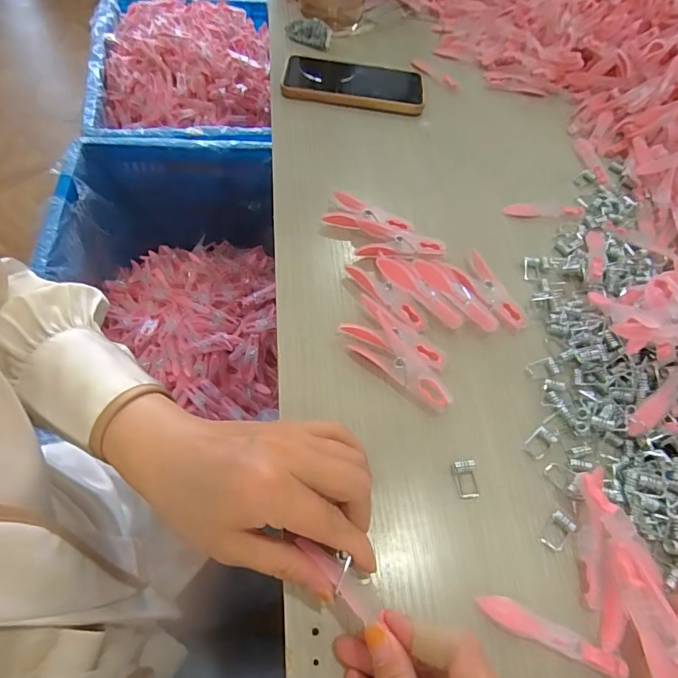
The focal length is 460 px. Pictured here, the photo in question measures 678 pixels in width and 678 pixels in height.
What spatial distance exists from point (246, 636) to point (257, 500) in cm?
31.1

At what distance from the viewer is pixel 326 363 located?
340 millimetres

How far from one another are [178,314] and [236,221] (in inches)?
12.15

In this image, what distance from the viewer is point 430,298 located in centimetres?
35.8

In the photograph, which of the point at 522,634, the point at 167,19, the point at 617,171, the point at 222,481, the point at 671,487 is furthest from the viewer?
the point at 167,19

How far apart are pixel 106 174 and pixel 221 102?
1.017ft

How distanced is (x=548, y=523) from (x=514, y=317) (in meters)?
0.153

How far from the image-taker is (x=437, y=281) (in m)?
0.362

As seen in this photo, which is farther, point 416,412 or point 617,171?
point 617,171

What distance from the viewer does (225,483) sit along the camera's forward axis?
0.225 metres

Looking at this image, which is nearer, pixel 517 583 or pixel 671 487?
pixel 517 583

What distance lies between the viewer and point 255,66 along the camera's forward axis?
1.116m

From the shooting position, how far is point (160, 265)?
95.3 centimetres

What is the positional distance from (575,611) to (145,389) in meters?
0.282

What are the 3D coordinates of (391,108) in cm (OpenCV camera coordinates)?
(5.6, -24.8, 49.8)

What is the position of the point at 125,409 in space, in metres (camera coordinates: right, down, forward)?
(-0.122, 0.040, 0.265)

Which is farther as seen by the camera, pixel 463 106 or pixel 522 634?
pixel 463 106

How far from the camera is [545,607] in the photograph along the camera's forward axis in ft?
0.849

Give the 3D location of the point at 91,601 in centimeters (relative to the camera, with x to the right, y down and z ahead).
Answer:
(-13.8, 14.6, 25.8)

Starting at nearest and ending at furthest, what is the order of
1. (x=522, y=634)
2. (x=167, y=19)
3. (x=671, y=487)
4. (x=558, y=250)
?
(x=522, y=634) → (x=671, y=487) → (x=558, y=250) → (x=167, y=19)

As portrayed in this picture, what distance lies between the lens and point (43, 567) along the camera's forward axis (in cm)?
22.5

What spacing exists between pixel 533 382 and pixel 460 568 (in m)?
0.145

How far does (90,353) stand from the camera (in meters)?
0.297
